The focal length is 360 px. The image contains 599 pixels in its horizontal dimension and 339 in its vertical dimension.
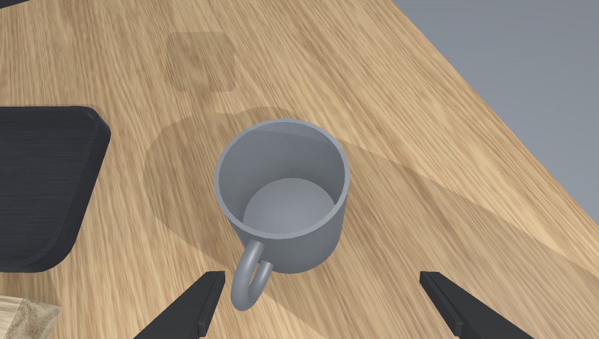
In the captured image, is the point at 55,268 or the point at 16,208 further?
the point at 16,208

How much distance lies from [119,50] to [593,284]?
19.03 inches

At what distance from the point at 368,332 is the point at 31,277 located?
259 mm

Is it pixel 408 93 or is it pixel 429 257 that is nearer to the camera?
pixel 429 257

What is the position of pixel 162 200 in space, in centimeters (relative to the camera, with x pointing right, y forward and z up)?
(-11.7, 30.3, -2.7)

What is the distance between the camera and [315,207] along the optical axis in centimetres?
28.9

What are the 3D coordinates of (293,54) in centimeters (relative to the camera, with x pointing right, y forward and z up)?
(-0.6, 38.0, 12.3)

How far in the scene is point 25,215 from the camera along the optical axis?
0.299 metres

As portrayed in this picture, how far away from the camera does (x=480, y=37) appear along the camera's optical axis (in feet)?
4.542

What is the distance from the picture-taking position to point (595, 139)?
1.141 metres

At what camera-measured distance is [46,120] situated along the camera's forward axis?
0.346 m

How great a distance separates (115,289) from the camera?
269 millimetres

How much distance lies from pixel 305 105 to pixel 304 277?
16.3 centimetres

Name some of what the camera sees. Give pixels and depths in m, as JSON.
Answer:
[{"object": "cube", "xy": [26, 318], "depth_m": 0.234}, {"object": "mug", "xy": [281, 198], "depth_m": 0.295}]

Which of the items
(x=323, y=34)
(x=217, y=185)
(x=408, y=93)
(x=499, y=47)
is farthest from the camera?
(x=499, y=47)

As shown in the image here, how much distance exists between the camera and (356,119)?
1.100 ft

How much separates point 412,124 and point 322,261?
0.504 feet

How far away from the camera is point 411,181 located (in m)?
0.301
